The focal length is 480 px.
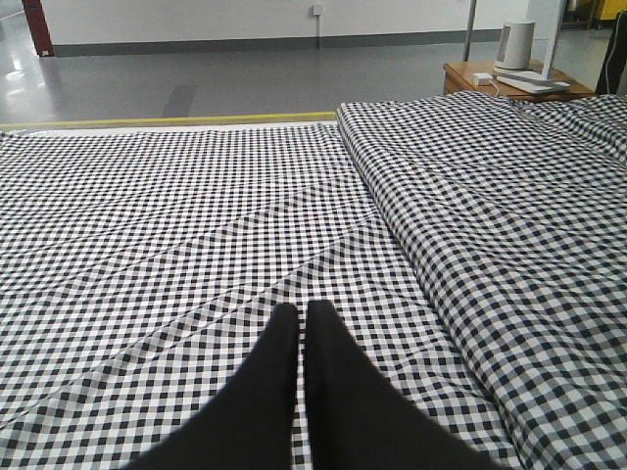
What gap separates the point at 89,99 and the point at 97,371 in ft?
10.89

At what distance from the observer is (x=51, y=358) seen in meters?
0.68

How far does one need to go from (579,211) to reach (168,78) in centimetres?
359.8

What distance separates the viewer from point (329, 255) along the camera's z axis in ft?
2.88

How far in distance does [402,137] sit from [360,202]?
0.787ft

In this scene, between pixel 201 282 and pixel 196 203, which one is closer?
pixel 201 282

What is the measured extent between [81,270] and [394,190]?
1.973 ft

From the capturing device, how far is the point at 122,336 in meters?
0.72

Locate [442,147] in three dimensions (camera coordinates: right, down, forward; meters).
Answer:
(0.319, -0.157, 1.119)

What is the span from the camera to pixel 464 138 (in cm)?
113.6

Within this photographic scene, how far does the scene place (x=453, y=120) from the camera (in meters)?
1.23

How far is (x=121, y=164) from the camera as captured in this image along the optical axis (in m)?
1.26

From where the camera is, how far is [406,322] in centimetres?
73.5

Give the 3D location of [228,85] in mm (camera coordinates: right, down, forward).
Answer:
(-578, -998, 3712)

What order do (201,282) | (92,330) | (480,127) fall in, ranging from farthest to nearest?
(480,127), (201,282), (92,330)

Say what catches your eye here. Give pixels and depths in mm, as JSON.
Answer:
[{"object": "checked cloth", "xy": [197, 216], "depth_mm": 1017}]

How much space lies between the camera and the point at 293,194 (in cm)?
108.6

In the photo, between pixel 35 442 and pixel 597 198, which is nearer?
pixel 35 442
